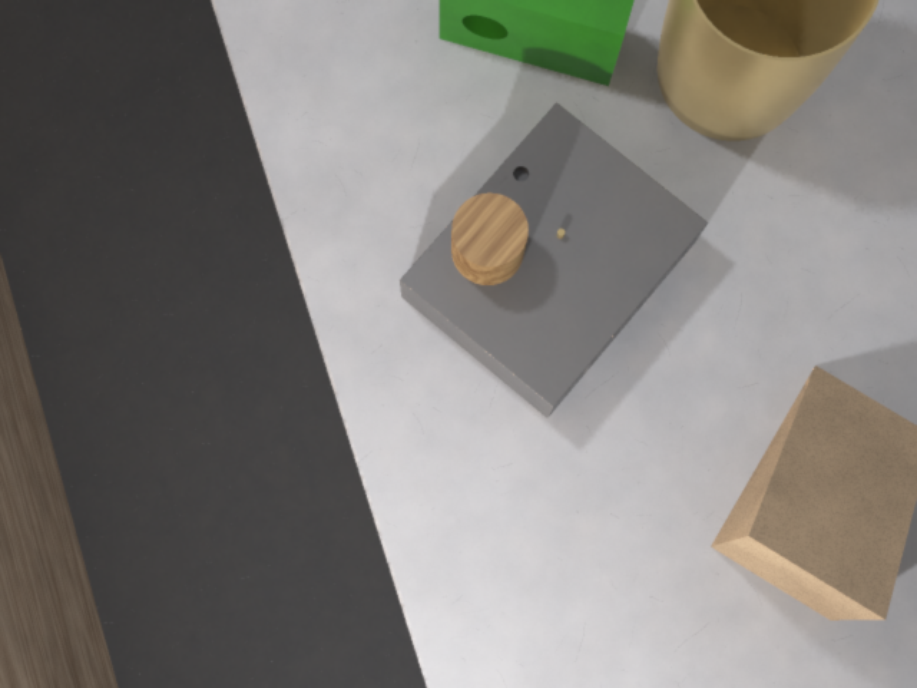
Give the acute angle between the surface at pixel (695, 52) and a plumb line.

1°

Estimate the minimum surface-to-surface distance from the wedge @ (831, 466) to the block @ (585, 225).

4.2 in

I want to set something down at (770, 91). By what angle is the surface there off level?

89°

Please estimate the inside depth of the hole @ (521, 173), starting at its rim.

0.3 in

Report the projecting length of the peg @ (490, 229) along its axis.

1.7 in

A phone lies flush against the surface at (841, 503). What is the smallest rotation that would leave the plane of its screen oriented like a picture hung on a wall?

52°

